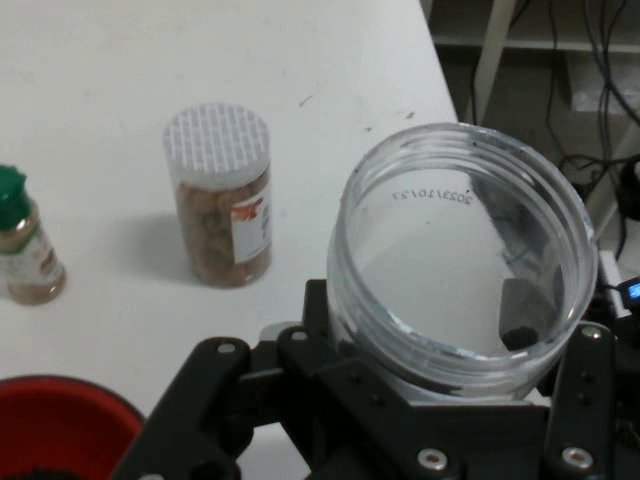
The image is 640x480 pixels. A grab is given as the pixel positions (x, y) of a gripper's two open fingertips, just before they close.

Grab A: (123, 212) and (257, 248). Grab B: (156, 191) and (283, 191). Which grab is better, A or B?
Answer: B

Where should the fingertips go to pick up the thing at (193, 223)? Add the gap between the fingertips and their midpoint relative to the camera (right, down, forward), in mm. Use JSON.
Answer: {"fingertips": [[151, 177], [286, 165]], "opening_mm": 85, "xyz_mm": [-64, -43, 387]}

